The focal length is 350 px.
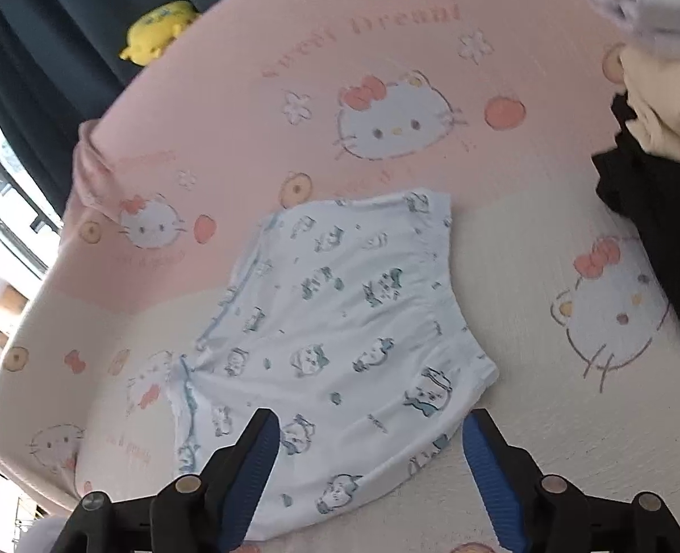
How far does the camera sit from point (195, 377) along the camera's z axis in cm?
38.7

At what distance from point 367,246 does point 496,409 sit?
225 mm

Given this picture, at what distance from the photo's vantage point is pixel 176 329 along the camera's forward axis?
50.6cm

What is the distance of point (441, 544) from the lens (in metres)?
0.164

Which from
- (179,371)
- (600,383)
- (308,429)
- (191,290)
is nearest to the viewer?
(600,383)

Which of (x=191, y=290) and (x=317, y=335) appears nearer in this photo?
(x=317, y=335)

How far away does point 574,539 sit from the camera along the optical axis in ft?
0.142

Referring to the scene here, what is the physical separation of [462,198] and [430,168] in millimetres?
92

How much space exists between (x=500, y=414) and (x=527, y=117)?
0.413 metres

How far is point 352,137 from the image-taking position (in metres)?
0.562

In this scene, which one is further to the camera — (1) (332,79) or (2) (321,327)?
(1) (332,79)

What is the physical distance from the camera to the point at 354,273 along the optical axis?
1.180ft

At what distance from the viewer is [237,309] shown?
0.436 metres

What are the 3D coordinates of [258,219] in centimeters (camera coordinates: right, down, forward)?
(-14.0, -9.9, 59.2)

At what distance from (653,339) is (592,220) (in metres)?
0.130

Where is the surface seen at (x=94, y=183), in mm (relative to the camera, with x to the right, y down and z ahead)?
(-575, -231, 656)

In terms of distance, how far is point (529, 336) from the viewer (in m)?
0.228
